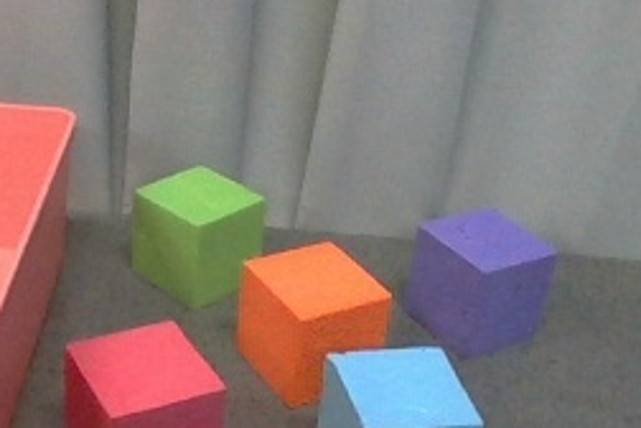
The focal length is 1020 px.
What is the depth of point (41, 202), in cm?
53.5
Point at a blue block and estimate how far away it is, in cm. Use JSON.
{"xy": [398, 424], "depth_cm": 45.9}
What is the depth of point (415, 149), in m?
0.675
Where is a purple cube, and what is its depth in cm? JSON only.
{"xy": [482, 273], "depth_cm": 57.6}
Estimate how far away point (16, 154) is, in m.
0.640
